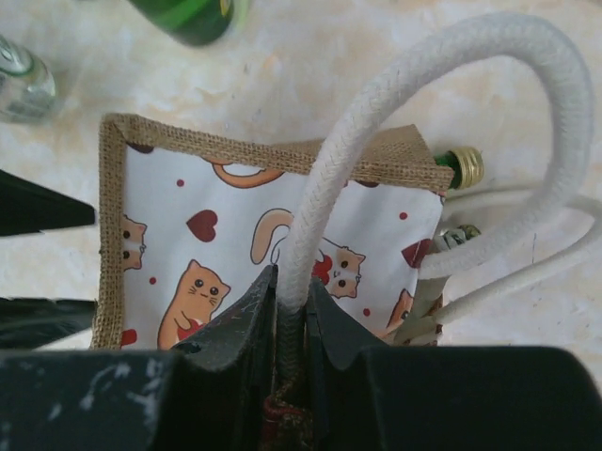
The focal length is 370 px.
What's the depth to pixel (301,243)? 0.109 metres
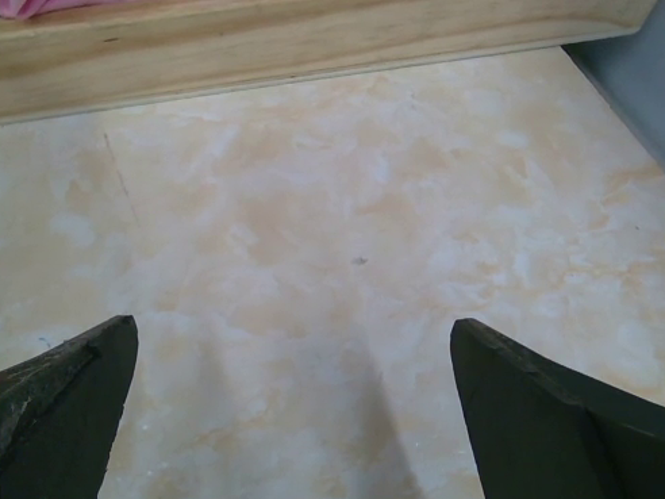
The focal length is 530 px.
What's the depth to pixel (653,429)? 0.076 metres
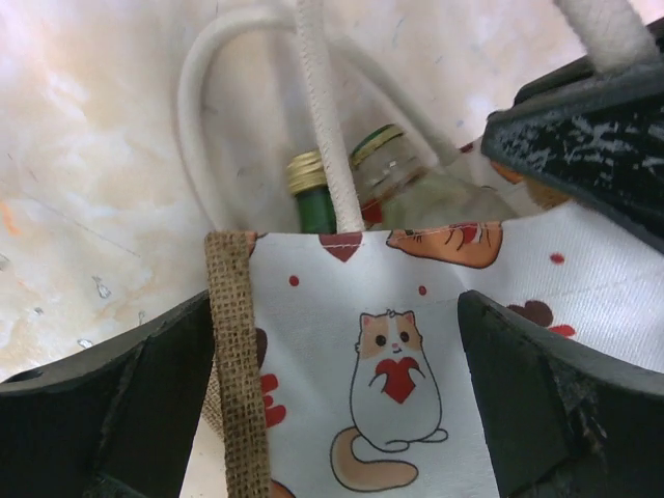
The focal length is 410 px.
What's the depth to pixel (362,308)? 0.131 metres
